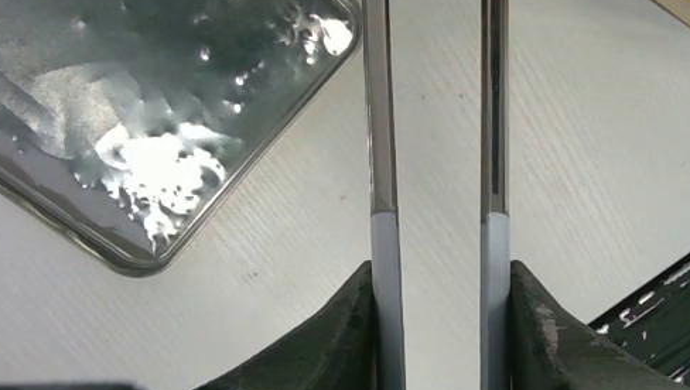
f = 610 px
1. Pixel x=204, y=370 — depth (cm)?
36.0 cm
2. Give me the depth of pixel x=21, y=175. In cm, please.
33.4 cm
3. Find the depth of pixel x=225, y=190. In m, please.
0.336 m
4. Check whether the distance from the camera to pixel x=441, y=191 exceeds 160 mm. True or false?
True
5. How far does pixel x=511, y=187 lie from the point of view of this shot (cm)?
34.0 cm
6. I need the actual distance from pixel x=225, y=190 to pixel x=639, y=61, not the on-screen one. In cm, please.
24.0 cm
